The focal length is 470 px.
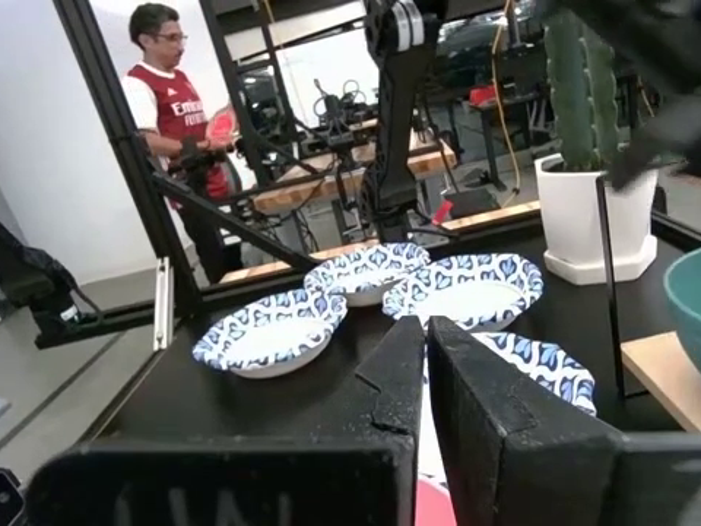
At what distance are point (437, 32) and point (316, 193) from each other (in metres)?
1.46

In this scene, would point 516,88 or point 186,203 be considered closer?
point 186,203

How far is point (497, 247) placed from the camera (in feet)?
2.40

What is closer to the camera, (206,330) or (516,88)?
(206,330)

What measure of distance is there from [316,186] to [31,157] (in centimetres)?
393.3

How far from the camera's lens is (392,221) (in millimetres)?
771

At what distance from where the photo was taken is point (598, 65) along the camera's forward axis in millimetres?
478

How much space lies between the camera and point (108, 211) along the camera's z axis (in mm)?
4789

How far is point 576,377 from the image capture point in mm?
340

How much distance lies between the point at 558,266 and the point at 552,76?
0.736 feet

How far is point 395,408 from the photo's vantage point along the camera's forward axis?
0.07 metres

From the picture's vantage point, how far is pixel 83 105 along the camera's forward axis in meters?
4.45

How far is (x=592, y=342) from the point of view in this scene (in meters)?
0.45

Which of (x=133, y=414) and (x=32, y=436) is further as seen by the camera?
(x=32, y=436)

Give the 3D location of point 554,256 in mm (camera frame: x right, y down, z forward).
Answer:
(260, -8, 589)

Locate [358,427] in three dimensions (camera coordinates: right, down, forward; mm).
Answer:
(1, 21, 61)

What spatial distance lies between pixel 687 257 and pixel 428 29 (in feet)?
1.22

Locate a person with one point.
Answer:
(173, 101)
